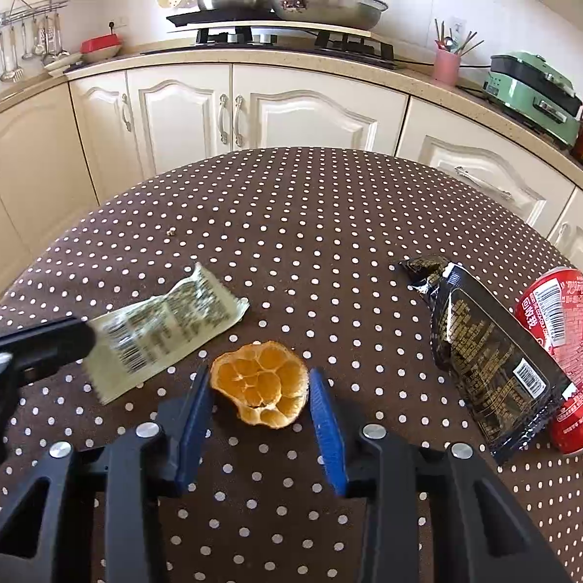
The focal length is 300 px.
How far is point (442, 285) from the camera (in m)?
0.128
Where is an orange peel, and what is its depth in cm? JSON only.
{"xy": [264, 378], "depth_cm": 12.0}
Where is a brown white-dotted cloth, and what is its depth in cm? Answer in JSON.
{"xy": [304, 231], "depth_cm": 19.0}
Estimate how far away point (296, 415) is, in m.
0.112
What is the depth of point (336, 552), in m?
0.079
